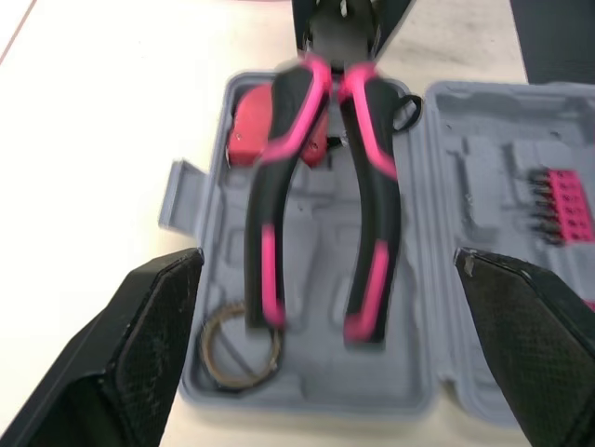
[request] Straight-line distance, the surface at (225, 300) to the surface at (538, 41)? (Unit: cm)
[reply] 28.7 cm or so.
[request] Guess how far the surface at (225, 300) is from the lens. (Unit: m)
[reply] Maybe 0.182 m.
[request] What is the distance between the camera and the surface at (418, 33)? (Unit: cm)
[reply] It's about 27.2 cm away.
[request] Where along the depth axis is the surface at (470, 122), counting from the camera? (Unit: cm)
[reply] It's about 22.8 cm away.
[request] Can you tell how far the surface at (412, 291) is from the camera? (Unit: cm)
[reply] About 18.1 cm from the camera.
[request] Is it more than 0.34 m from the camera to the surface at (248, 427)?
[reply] no
